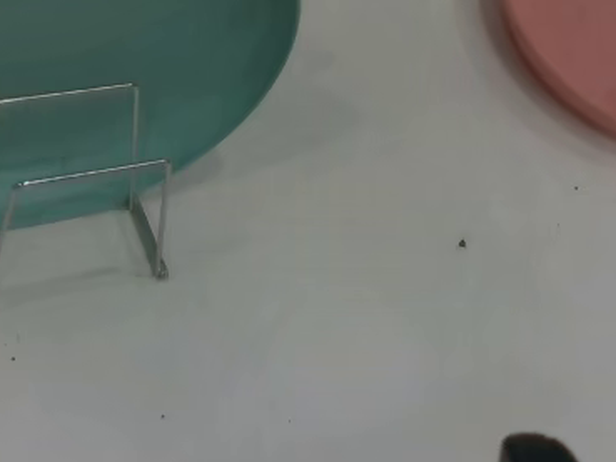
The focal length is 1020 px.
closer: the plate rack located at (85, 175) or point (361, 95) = The plate rack located at (85, 175).
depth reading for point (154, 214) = 48.4 centimeters.
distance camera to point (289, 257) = 49.4 centimeters.
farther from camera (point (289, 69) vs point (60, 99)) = Point (289, 69).
